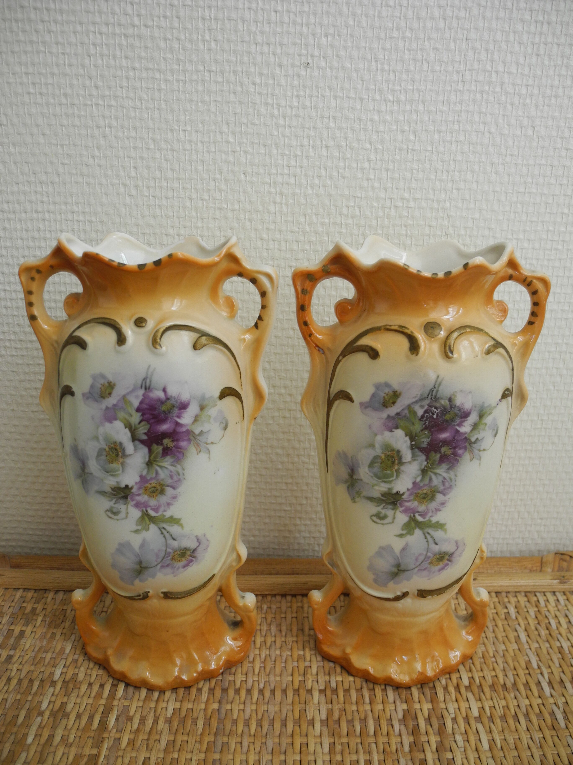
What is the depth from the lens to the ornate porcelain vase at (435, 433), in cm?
33.5
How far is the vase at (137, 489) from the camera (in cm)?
33.1
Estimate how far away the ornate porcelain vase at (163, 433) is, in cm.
33.1
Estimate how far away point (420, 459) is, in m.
0.29
